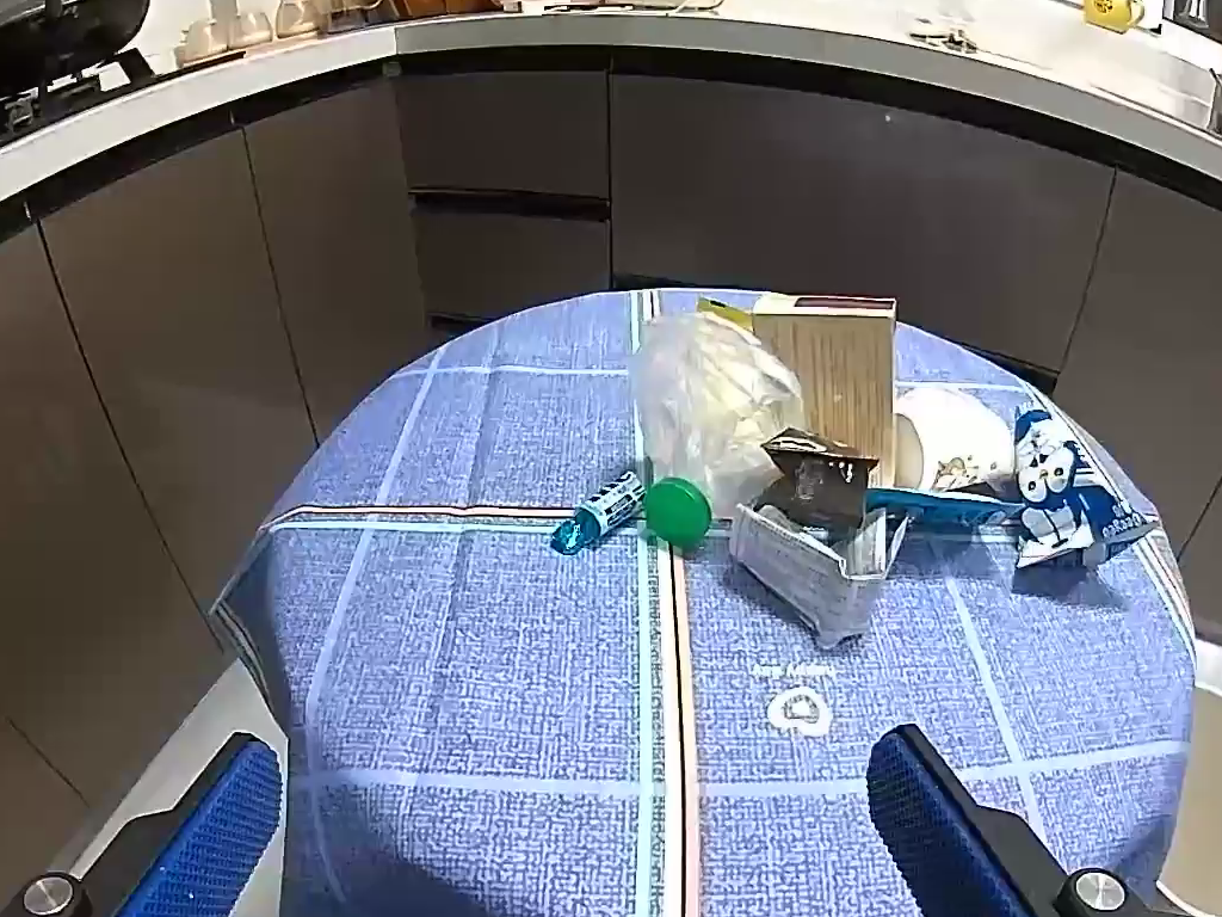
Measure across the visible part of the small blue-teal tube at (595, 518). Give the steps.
Physical size ≈ 5.8 cm
Edges: (550, 547), (643, 488)
Size in the image = √((643 - 550)² + (547 - 488)²) = 110 px
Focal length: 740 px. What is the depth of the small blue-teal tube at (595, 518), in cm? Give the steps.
Distance from the camera = focal length × physical size / size in the image = 740 × 5.8 / 110 = 39.0 cm
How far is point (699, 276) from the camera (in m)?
0.988
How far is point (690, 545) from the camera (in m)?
0.379
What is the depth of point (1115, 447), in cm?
85.7
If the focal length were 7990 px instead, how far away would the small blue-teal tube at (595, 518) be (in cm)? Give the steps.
Distance from the camera = focal length × physical size / size in the image = 7990 × 5.8 / 110 = 421.3 cm
